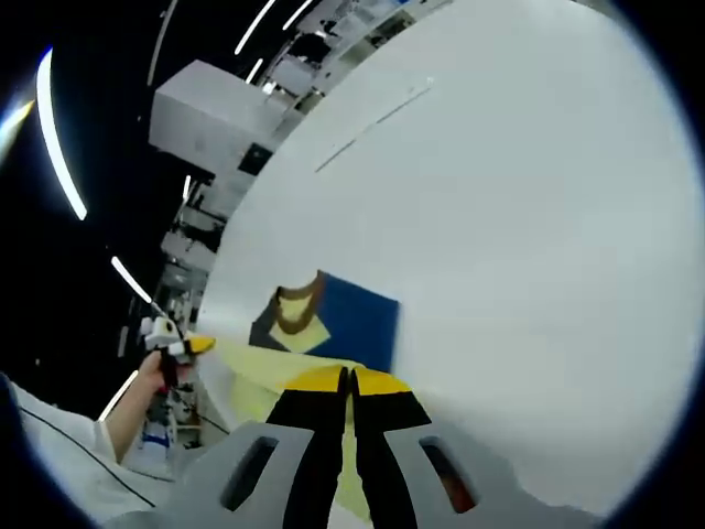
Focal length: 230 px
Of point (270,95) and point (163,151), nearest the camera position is point (270,95).
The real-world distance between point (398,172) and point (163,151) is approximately 395.6 centimetres.
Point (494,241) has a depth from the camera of 13.6 centimetres.
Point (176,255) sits 481.6 centimetres from the camera.
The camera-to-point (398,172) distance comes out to 24.5 centimetres.
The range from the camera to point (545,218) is 10.7 centimetres.
